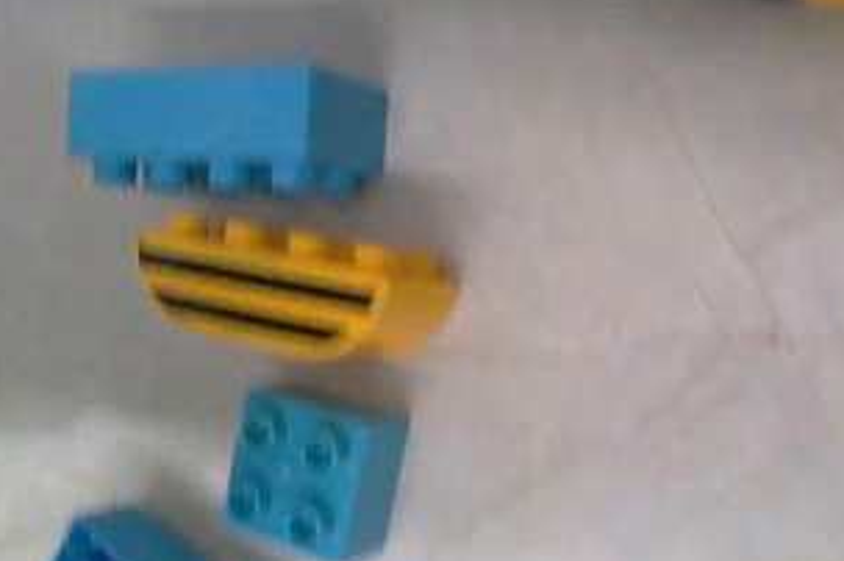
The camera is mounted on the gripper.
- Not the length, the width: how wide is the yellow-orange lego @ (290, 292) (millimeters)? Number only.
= 25
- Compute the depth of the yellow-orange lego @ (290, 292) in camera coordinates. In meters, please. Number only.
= 0.219
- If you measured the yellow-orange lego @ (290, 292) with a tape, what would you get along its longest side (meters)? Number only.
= 0.066
